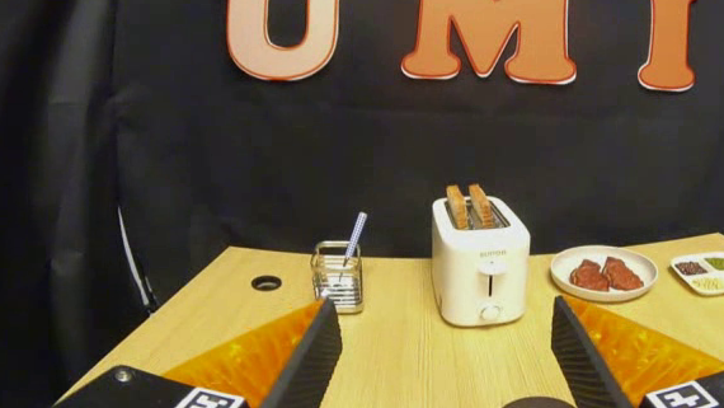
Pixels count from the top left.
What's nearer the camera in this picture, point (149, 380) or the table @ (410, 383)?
Point (149, 380)
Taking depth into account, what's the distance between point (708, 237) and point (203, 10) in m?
1.199 m
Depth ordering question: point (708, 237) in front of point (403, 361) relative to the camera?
No
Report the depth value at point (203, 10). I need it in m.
0.699 m
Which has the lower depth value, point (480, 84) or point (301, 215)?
Point (480, 84)
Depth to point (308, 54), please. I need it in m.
0.706 m
